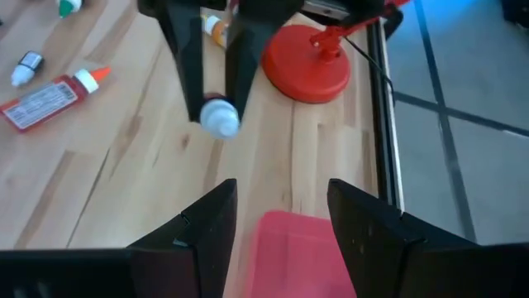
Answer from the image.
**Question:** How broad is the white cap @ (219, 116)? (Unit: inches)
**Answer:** 0.7 inches

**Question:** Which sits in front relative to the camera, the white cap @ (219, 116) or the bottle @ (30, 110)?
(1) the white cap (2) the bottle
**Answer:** 1

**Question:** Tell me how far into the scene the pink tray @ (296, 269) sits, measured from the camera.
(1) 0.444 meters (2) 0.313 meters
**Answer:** 2

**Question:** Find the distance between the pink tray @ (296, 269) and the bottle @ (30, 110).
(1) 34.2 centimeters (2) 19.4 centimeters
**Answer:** 1

